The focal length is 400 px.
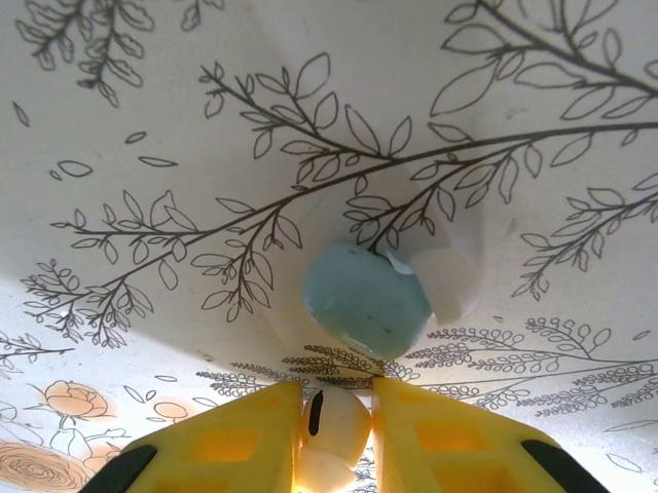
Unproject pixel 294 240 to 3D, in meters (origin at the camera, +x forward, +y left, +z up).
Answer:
(0.068, 0.006, 0.001)

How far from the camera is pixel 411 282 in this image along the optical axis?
0.063 m

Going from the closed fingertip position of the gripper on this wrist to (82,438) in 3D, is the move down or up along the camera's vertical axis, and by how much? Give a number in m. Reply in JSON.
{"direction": "down", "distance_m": 0.022}

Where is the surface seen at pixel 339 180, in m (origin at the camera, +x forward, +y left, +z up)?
(0.061, -0.001, 0.010)

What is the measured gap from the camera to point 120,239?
0.233 feet

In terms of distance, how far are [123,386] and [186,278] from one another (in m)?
0.046

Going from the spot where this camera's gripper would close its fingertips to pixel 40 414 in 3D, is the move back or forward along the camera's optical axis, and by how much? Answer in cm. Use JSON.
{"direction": "forward", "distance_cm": 2.0}

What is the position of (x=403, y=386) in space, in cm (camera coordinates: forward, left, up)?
(8.4, -1.5, -3.0)

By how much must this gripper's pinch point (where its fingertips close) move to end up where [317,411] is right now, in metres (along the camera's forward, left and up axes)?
(-0.007, 0.004, 0.000)

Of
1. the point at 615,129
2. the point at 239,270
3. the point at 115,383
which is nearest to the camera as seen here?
the point at 615,129

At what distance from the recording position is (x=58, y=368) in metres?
0.098

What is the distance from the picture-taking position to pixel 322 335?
0.270ft

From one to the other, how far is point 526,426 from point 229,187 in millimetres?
63

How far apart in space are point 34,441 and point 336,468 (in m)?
0.102

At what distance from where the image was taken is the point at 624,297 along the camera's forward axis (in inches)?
2.73

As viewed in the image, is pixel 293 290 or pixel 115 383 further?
pixel 115 383

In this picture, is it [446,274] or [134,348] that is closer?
[446,274]

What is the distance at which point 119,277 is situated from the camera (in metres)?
0.077

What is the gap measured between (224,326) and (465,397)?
2.22 inches

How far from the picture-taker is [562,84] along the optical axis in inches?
1.96

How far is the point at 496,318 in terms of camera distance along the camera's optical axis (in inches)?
2.95

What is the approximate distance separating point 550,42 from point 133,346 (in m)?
0.095

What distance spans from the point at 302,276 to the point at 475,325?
3.4 centimetres

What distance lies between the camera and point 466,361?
0.083 m

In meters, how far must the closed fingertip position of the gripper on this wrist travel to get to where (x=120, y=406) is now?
0.059

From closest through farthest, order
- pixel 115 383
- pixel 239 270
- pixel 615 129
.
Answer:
pixel 615 129, pixel 239 270, pixel 115 383
